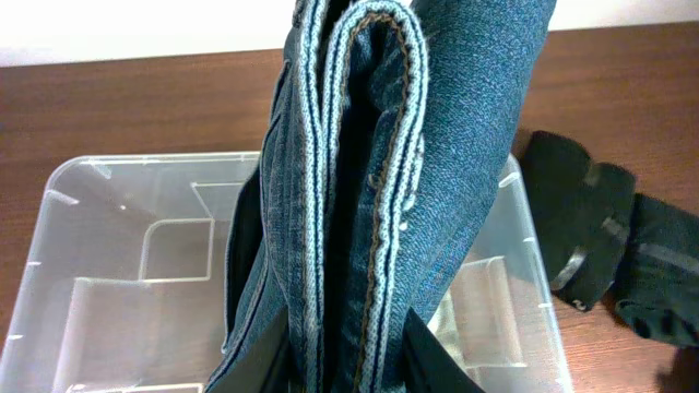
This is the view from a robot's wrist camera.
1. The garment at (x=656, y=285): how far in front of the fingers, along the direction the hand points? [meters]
0.219 m ahead.
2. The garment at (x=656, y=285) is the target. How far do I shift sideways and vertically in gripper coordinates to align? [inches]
The gripper should go 12.6 in right and 6.8 in down.
